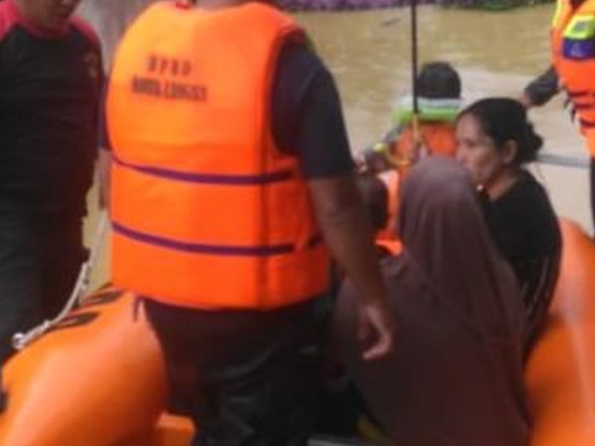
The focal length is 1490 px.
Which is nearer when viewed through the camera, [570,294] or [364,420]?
[364,420]

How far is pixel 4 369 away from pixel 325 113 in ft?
4.36

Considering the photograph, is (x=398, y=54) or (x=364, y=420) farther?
(x=398, y=54)

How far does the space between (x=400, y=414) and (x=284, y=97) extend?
1.04 meters

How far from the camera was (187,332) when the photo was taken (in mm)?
3305

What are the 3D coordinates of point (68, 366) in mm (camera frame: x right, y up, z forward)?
(-578, -364, 3802)

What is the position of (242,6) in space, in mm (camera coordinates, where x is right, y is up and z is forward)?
(-117, 467, 3225)

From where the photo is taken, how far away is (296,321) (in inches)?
132

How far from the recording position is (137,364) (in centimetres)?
380

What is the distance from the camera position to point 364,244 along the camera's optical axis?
3198 mm

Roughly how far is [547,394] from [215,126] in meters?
1.38

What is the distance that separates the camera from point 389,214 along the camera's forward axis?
4719 mm

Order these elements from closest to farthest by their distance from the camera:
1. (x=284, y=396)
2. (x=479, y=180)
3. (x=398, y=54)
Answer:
(x=284, y=396) → (x=479, y=180) → (x=398, y=54)

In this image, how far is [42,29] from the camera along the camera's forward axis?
13.6ft

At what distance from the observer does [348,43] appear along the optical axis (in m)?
12.7

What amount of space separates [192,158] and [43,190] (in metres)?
1.19

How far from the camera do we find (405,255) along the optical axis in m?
3.73

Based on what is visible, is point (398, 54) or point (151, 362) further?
point (398, 54)

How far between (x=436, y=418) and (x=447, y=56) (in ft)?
28.7

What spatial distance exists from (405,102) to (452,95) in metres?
0.49

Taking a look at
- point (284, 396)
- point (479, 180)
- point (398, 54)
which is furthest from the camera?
point (398, 54)

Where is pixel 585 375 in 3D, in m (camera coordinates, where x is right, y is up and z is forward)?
(0.79, -0.42, 4.08)

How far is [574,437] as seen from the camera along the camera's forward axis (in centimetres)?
375
